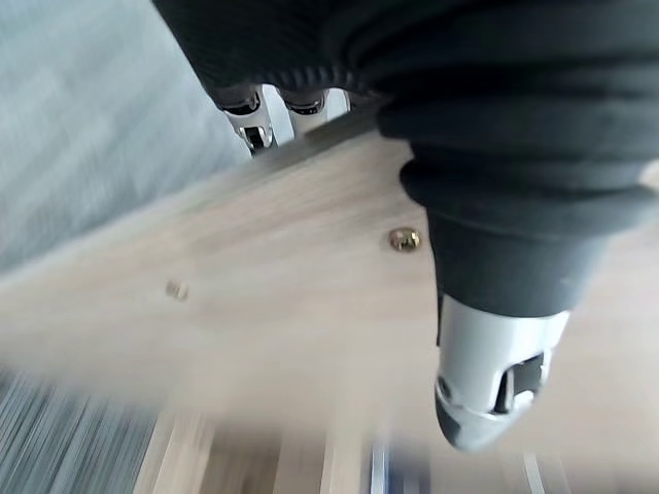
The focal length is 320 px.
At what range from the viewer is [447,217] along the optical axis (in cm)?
7.0

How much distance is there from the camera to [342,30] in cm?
6.6

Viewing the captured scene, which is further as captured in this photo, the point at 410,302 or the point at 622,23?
the point at 410,302

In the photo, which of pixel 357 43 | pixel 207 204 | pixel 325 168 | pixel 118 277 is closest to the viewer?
pixel 357 43

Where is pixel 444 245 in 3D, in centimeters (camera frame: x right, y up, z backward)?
(2.4, 0.4, -7.2)

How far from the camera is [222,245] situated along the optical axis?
143 mm

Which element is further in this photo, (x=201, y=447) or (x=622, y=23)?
(x=201, y=447)

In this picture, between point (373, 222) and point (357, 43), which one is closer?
point (357, 43)

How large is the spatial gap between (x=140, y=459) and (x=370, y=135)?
0.846 m

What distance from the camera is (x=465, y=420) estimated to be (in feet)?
0.255

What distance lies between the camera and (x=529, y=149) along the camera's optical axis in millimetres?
55

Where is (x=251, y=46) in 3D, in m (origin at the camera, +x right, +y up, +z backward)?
(-0.021, 0.054, -0.080)

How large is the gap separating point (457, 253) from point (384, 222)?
4.5cm

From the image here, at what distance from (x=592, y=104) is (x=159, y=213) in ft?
0.480

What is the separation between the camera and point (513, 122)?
0.055 meters

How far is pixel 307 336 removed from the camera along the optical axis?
0.634 ft

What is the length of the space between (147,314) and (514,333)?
21.8cm

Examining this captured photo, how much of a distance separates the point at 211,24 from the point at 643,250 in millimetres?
154

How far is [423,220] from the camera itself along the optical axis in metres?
0.105

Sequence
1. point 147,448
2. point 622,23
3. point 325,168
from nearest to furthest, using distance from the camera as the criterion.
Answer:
1. point 622,23
2. point 325,168
3. point 147,448

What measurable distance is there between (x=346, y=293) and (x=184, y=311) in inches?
4.36

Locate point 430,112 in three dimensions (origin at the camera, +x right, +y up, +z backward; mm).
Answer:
(19, 30, -63)

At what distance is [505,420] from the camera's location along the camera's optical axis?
74mm
